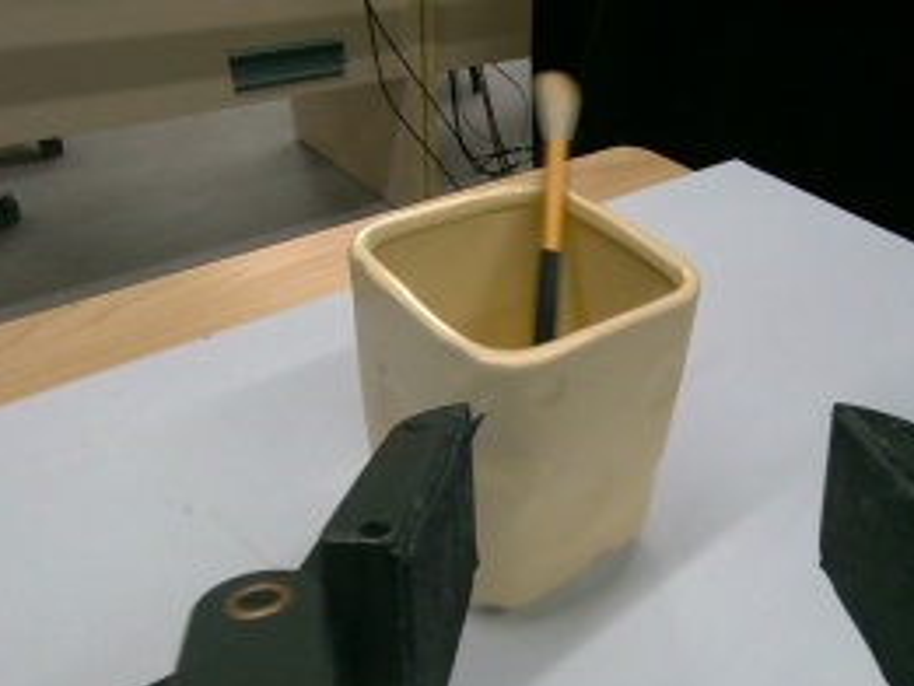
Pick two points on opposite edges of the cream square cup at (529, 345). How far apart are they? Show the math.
Actual span ≈ 13.2 cm
Opposite edges: (517, 188), (550, 590)
Apparent span = √((550 - 517)² + (590 - 188)²) = 403 px
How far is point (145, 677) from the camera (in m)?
0.226
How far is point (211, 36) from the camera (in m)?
1.242
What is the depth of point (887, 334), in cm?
40.5
